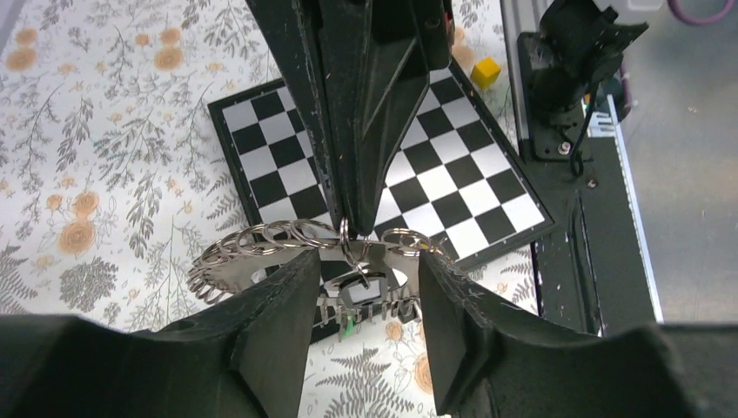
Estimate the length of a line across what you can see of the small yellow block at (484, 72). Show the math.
Physical size ≈ 3.5 cm
Edge pixels: (475, 82), (495, 62)
Size in pixels = √((495 − 475)² + (82 − 62)²) = 28 px
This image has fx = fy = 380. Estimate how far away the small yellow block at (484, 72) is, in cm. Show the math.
Distance from the camera = focal length × physical size ÷ size in pixels = 380 × 3.5 ÷ 28 = 47.5 cm
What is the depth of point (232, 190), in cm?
44.7
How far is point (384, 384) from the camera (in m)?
0.38
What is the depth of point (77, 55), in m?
0.52
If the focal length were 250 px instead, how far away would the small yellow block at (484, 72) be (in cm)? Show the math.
Distance from the camera = focal length × physical size ÷ size in pixels = 250 × 3.5 ÷ 28 = 31.2 cm
